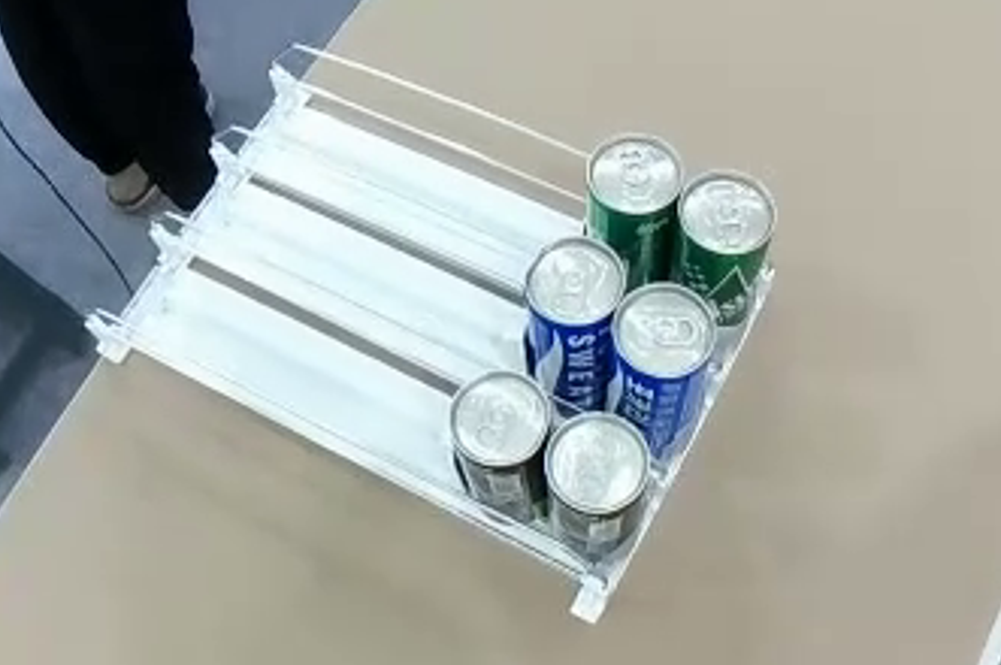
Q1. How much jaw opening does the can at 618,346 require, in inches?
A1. 1.7 inches

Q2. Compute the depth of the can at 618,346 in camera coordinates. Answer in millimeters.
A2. 522 millimeters

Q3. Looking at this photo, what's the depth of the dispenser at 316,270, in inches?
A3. 28.4 inches

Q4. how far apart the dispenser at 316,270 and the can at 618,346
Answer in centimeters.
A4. 26.6 centimeters

